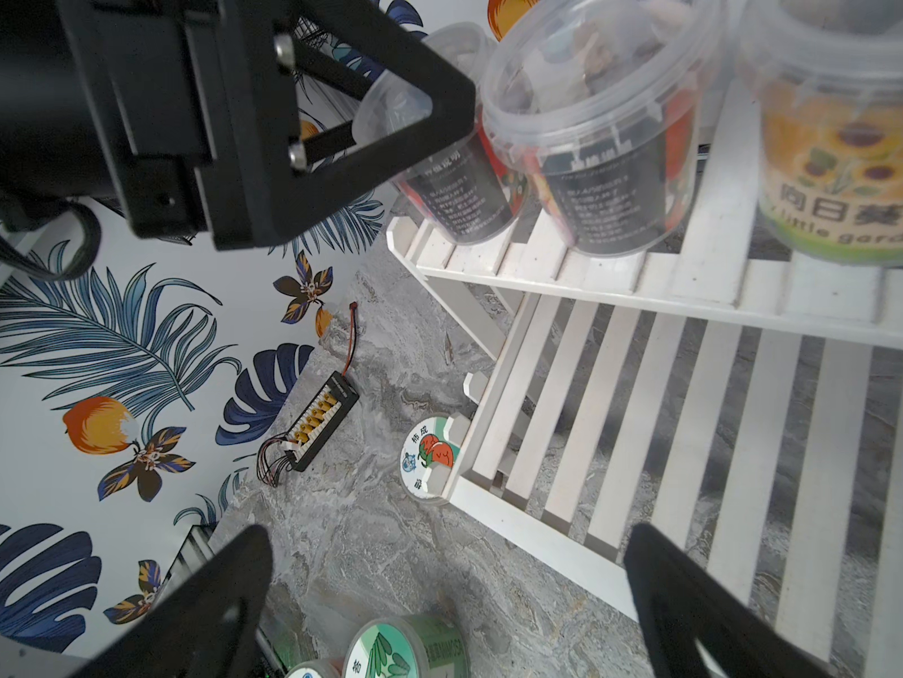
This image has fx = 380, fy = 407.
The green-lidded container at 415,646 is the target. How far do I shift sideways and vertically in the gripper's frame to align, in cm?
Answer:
3.3 cm left and 27.2 cm down.
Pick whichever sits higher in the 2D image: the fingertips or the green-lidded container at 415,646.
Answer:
The fingertips.
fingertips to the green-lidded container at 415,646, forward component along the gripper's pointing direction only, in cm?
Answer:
11.1 cm.
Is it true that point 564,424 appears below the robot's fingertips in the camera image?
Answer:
No.
